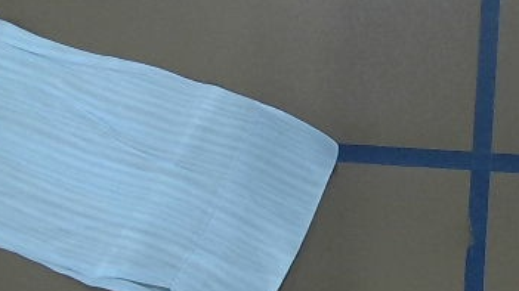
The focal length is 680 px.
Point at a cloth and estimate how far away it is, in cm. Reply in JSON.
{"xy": [161, 188], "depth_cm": 36.4}
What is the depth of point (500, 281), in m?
0.351
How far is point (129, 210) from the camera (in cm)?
36.3
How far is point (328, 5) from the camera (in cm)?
37.3
